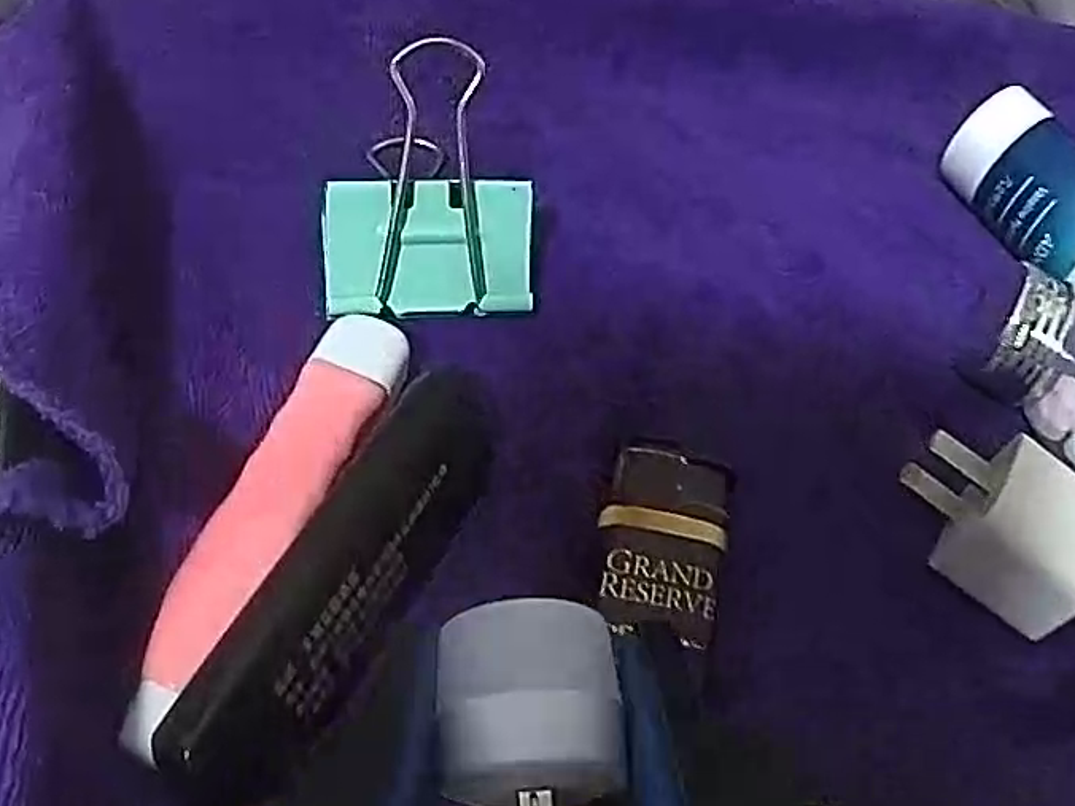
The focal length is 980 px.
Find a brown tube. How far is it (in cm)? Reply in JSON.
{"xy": [662, 554], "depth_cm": 16.3}
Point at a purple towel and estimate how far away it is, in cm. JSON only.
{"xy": [702, 124], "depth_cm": 24.6}
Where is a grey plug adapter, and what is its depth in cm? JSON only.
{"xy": [527, 697], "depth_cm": 10.7}
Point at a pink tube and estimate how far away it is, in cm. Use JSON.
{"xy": [264, 522], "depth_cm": 14.9}
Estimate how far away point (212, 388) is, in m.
0.174
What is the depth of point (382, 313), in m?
0.189
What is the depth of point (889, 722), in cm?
16.4
